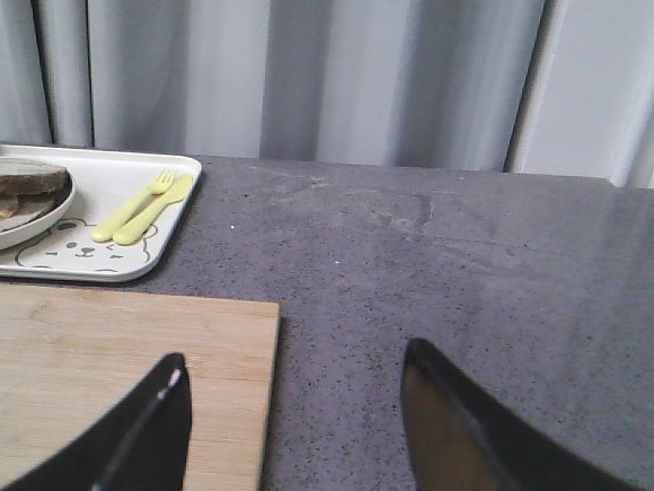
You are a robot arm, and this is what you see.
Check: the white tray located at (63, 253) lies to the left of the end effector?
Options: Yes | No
Yes
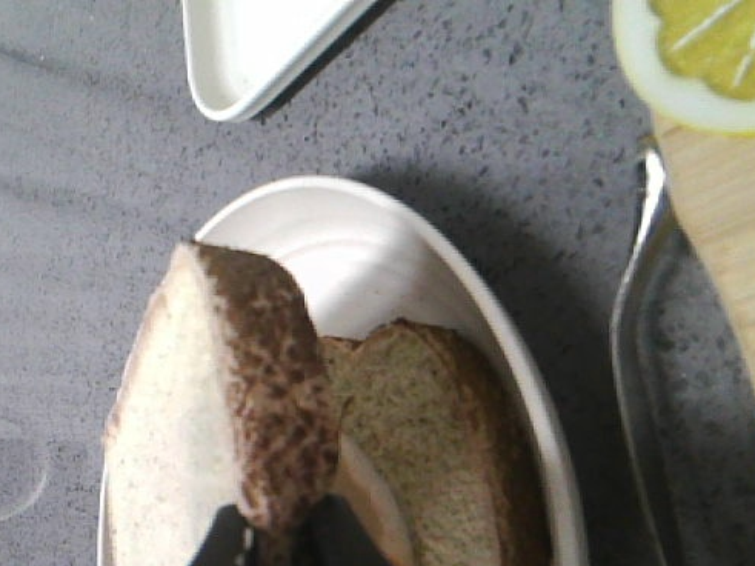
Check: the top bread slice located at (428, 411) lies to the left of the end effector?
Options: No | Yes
No
